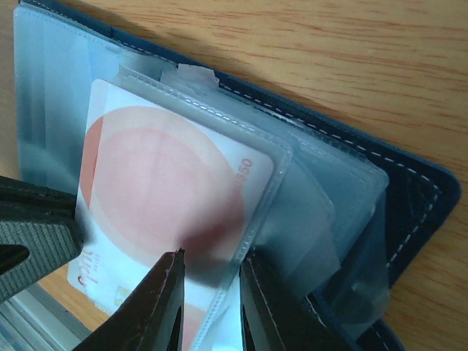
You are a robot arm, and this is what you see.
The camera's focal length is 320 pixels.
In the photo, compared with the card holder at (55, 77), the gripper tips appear lower.
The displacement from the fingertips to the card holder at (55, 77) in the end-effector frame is 6 centimeters to the left, 5 centimeters up and 5 centimeters forward.
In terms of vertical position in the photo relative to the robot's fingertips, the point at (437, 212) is further up.
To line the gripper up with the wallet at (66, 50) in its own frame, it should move 5 centimeters to the left and 6 centimeters up.
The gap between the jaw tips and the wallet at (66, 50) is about 9 centimeters.
